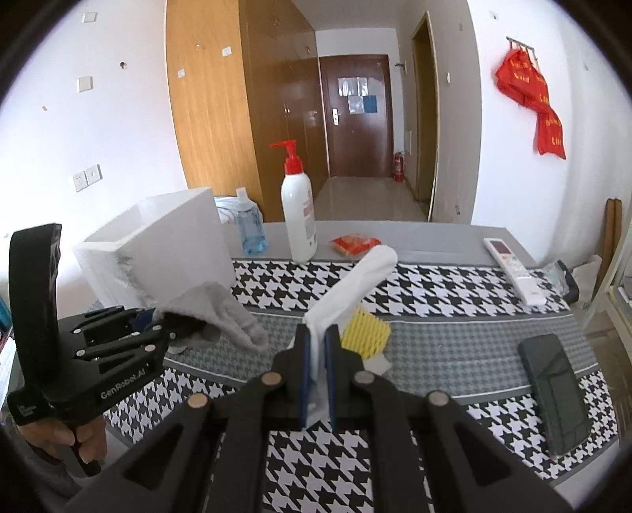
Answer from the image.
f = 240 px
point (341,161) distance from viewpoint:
3539 mm
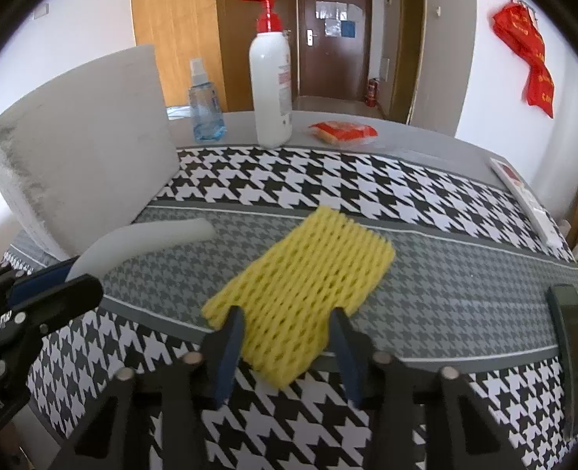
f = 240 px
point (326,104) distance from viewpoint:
2918 mm
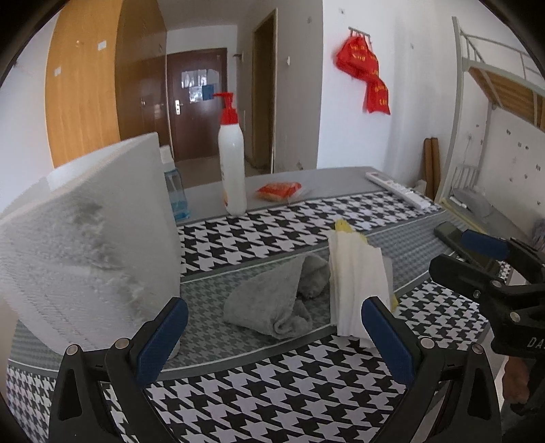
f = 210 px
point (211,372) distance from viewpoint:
144 mm
